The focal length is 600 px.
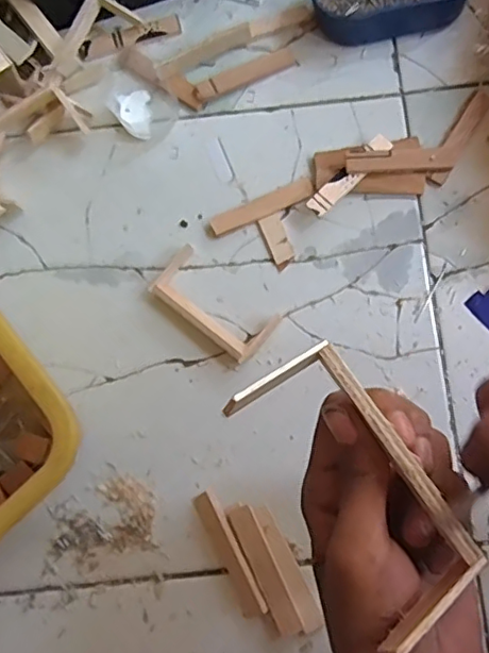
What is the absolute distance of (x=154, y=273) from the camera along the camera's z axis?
1.788ft

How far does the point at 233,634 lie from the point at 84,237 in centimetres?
35.2

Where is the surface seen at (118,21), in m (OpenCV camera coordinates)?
(-0.123, -0.301, 0.582)

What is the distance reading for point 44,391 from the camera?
1.343ft

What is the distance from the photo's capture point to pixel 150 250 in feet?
1.798

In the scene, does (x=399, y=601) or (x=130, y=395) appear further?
(x=130, y=395)

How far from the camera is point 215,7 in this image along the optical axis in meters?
0.578

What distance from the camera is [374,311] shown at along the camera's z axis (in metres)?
0.513

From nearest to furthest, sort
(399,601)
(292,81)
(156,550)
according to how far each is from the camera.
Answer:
(399,601) < (156,550) < (292,81)

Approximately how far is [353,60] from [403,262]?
0.206 m

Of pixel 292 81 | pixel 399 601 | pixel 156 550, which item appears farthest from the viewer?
pixel 292 81

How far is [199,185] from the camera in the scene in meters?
0.549

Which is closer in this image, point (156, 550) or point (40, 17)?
point (156, 550)

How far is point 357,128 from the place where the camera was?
0.539m

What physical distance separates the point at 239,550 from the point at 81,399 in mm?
181

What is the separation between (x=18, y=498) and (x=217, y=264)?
0.242 m

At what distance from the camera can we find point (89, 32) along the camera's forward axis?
1.904 ft

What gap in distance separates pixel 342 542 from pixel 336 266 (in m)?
0.317

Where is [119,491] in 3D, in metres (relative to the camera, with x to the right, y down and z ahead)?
(-0.099, 0.132, 0.513)

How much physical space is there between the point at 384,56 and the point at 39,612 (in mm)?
561

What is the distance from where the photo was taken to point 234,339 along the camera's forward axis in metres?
0.520

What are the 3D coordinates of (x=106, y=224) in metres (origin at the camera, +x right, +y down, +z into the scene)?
(-0.124, -0.094, 0.557)

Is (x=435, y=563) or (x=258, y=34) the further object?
(x=258, y=34)
